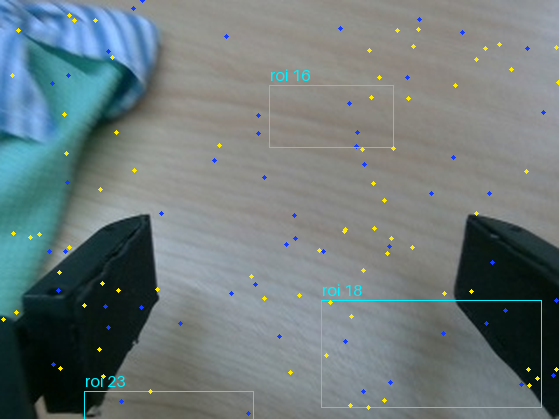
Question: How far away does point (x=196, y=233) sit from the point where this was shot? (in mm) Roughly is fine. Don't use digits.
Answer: One hundred twenty-three millimetres.

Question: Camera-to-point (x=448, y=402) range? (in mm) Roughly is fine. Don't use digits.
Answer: Ninety-eight millimetres.

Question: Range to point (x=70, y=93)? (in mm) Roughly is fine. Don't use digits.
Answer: One hundred thirty-seven millimetres.

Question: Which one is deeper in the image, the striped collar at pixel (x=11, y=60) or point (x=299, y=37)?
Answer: Point (x=299, y=37).

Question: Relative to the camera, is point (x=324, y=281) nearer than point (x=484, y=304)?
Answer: No.

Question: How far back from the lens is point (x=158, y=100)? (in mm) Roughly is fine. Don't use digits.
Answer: One hundred fifty-two millimetres.

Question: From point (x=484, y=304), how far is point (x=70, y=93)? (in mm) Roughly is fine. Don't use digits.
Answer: One hundred forty-six millimetres.

